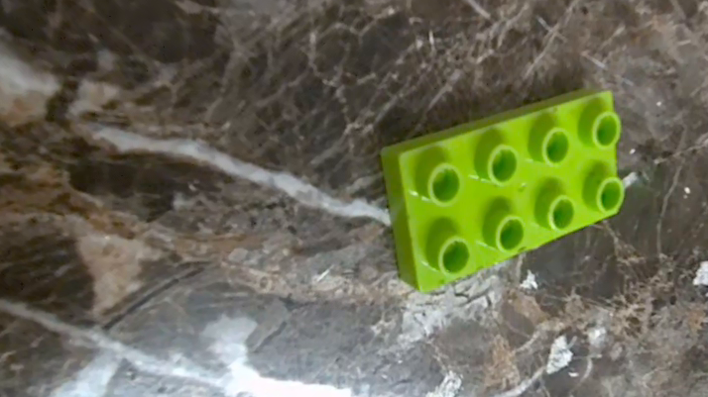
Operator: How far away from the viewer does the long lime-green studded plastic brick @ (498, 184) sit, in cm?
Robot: 15.3cm
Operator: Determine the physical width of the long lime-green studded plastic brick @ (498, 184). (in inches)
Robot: 1.2in
